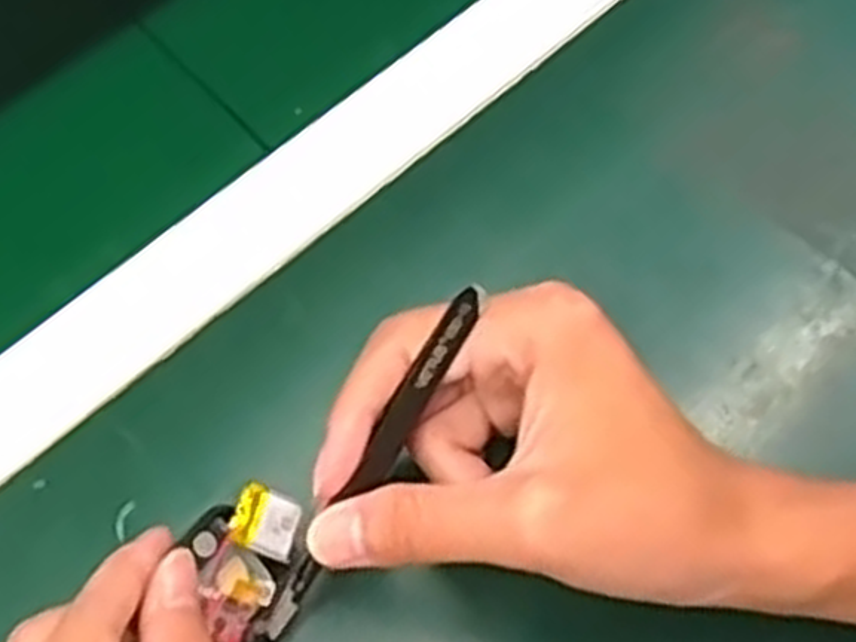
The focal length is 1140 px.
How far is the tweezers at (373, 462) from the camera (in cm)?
33.0
